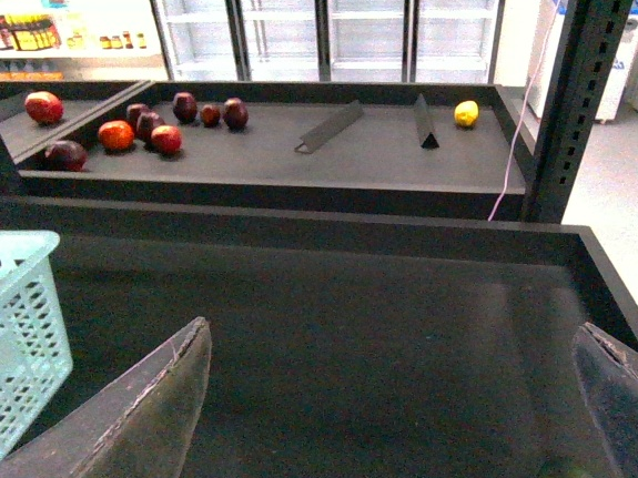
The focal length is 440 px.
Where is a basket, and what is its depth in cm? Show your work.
Location: (36, 357)
Edges: (36, 232), (36, 416)
Size in the image = 416 - 232 = 184 px
Real size ≈ 20.9 cm
Distance from the camera = focal length × real size / size in the image = 440 × 20.9 / 184 = 50.0 cm
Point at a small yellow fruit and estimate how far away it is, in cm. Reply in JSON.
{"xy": [467, 110], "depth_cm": 133.7}
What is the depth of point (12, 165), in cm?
91.5
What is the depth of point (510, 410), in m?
0.537
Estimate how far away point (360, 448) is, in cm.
49.5
